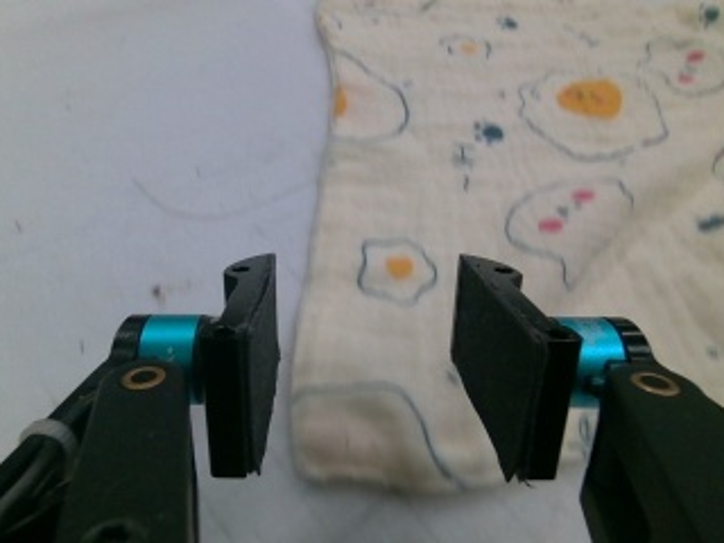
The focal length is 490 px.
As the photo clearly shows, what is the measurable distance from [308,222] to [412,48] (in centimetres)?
15.4

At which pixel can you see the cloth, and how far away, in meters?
[539,170], 0.224 meters

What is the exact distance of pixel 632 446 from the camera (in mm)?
64

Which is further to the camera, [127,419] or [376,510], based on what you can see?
[376,510]

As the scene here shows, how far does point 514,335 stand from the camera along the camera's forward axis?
82 millimetres

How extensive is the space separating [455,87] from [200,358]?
0.227 m

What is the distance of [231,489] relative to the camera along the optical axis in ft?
0.395

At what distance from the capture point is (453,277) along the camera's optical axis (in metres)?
0.177

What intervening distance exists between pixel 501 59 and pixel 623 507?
270 millimetres

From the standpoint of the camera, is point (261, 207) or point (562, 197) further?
point (562, 197)

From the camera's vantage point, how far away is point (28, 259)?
0.152m

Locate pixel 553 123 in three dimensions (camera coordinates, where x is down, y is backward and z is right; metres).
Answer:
(-0.073, -0.251, 0.094)

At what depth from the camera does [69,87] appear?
212 millimetres

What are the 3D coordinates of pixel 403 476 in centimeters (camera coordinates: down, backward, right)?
(5.4, -13.0, 1.1)

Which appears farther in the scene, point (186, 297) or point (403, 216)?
point (403, 216)

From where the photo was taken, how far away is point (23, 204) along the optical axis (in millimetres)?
166

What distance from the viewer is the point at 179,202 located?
17.9 centimetres

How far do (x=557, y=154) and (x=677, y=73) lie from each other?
0.450 ft
